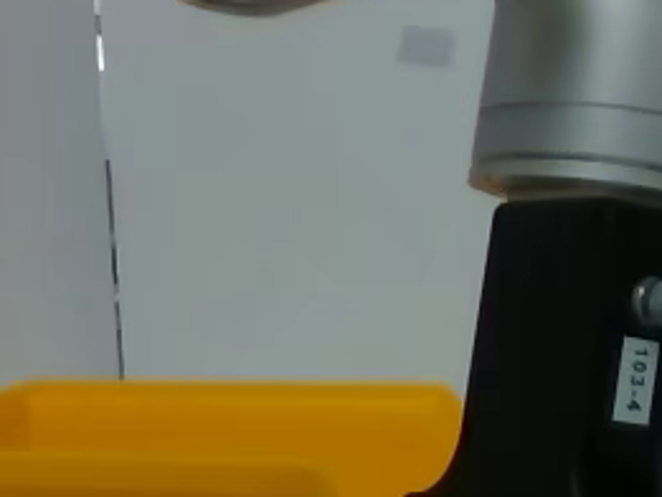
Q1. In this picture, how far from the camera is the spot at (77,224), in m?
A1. The spot at (77,224) sits about 0.878 m away.

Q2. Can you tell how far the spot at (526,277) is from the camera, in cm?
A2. Roughly 30.8 cm from the viewpoint.

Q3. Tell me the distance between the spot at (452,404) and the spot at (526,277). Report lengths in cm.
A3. Best guess: 25.8 cm.

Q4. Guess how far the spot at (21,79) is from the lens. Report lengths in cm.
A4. 82.9 cm.

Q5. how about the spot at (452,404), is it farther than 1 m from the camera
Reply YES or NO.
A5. NO.

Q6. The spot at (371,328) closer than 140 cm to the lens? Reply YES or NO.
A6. YES.

